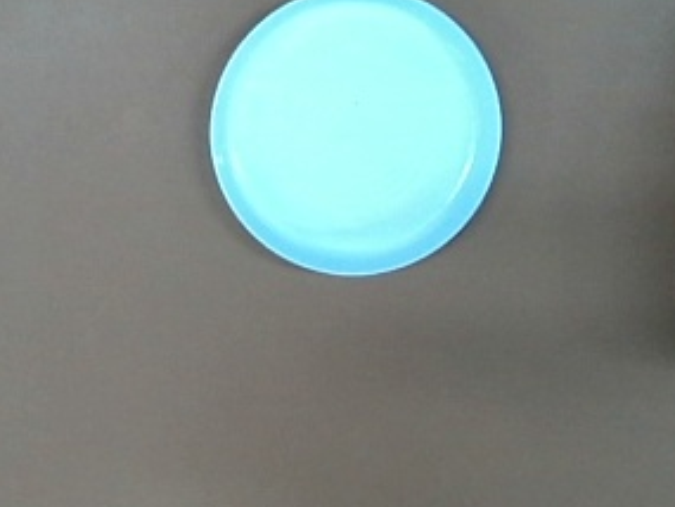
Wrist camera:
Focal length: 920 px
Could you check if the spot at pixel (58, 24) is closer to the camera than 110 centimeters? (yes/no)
Yes.
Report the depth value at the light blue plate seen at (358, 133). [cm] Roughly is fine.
61 centimeters, roughly.
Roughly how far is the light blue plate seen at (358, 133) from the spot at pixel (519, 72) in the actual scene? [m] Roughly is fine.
It's about 0.11 meters.
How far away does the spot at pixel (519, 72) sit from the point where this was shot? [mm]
It's roughly 612 millimeters from the lens.
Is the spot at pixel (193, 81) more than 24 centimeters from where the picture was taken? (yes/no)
Yes.
